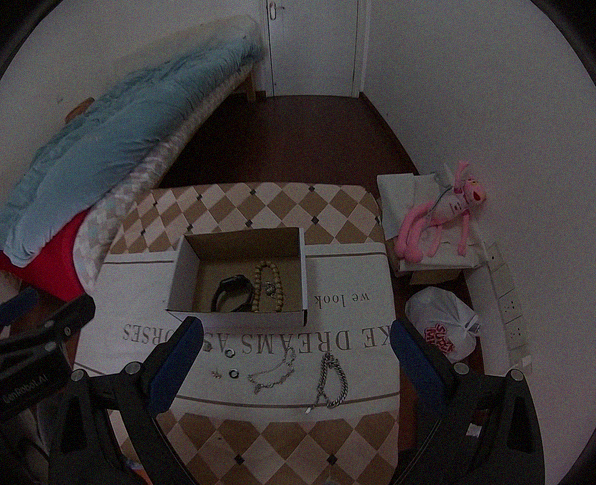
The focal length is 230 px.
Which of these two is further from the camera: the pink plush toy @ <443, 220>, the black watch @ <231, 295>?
The pink plush toy.
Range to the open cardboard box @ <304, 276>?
~27.8 centimeters.
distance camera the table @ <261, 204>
~44.8 centimeters.
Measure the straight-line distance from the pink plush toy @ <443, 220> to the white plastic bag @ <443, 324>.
~37.7 centimeters.
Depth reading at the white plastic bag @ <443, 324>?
~57.2 centimeters.
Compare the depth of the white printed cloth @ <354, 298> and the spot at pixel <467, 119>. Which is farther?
The spot at pixel <467, 119>.
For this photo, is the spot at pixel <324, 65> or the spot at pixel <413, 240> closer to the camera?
The spot at pixel <413, 240>.
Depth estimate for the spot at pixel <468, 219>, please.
~64.2 centimeters.
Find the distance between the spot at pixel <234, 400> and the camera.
~25.7 centimeters.
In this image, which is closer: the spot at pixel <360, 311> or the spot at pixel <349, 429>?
The spot at pixel <349, 429>.
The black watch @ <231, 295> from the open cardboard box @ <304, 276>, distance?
~13.2 centimeters.
